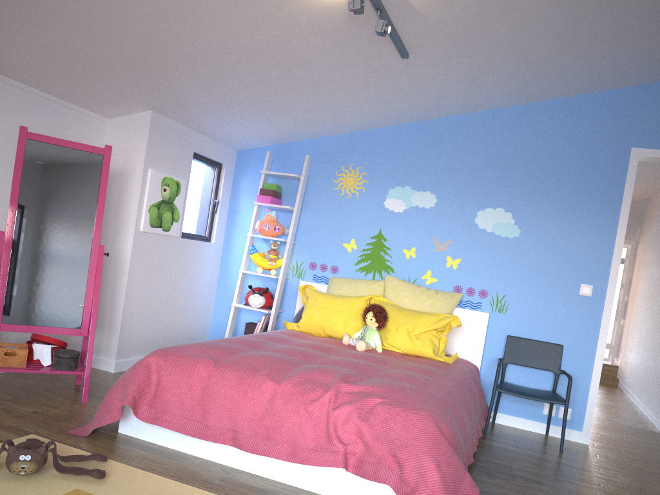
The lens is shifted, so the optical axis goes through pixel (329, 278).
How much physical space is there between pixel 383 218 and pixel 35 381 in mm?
2738

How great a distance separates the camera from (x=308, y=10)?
8.96 ft

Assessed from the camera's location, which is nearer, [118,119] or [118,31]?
[118,31]

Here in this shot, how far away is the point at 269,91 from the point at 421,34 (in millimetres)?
1117

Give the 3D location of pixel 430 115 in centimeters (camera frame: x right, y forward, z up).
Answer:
(78, 442, 126)

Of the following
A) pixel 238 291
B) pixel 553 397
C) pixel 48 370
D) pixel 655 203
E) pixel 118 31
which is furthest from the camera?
pixel 655 203

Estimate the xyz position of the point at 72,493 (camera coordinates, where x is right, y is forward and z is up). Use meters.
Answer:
(-0.96, 2.13, -0.80)

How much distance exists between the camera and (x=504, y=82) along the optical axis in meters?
3.82

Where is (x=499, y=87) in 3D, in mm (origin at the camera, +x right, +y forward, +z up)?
(1160, 3899, 1309)

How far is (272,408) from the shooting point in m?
2.55

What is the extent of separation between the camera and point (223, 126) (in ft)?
14.3

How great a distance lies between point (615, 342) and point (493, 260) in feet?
22.3

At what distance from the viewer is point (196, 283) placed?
4.80 m

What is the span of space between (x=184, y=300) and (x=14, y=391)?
1.63 meters

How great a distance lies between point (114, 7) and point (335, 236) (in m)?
2.55

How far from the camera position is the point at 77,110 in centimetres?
378

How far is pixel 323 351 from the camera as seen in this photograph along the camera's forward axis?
11.3 ft

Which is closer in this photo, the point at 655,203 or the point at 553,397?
the point at 553,397

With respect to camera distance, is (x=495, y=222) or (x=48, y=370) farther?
(x=495, y=222)

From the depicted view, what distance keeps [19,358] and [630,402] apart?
25.0ft

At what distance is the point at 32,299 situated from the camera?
3.21 m

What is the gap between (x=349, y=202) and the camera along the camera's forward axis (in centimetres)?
472

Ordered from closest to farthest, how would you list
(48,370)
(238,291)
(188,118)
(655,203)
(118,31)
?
(118,31)
(48,370)
(188,118)
(238,291)
(655,203)
